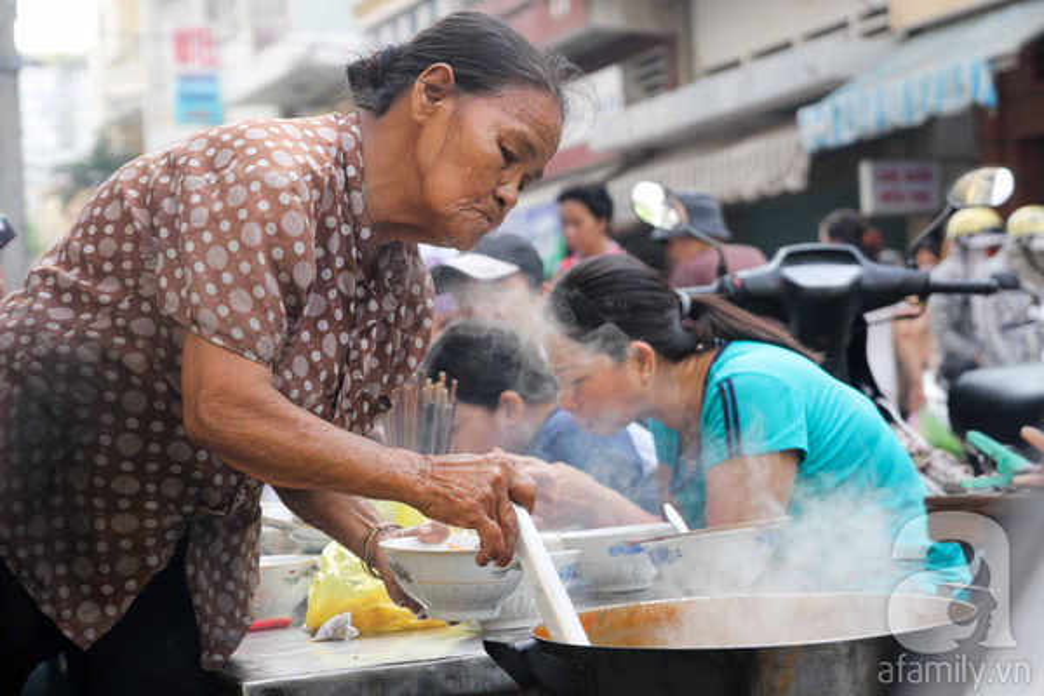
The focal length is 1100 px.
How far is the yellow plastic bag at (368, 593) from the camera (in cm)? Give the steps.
Endpoints: (304, 626), (446, 626)
Actual span ≈ 27.7 cm
Span in the image = 446 − 304 = 142 px
Depth = focal length × actual span ÷ span in the image = 1100 × 27.7 ÷ 142 = 214.6 cm
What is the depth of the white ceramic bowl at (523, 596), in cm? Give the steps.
Endpoints: (573, 550), (503, 630)
Actual span ≈ 20.2 cm
Span in the image = √((573 − 503)² + (630 − 550)²) = 106 px
Depth = focal length × actual span ÷ span in the image = 1100 × 20.2 ÷ 106 = 209.6 cm
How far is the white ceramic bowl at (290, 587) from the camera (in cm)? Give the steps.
Endpoints: (285, 555), (285, 617)
Actual span ≈ 13.1 cm
Span in the image = 617 − 555 = 62 px
Depth = focal length × actual span ÷ span in the image = 1100 × 13.1 ÷ 62 = 232.4 cm
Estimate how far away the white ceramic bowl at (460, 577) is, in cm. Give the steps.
Endpoints: (398, 583), (523, 571)
Actual span ≈ 22.4 cm
Span in the image = √((523 − 398)² + (583 − 571)²) = 126 px
Depth = focal length × actual span ÷ span in the image = 1100 × 22.4 ÷ 126 = 195.6 cm
